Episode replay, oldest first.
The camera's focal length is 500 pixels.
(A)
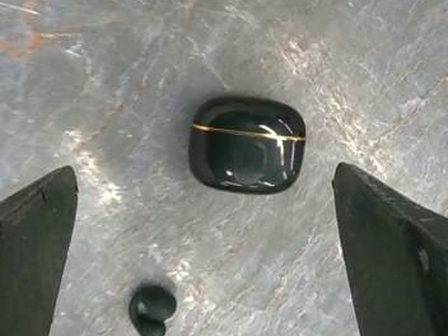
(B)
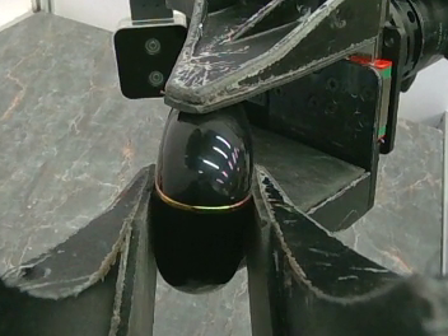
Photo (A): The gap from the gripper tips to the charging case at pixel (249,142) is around 7.4 centimetres.
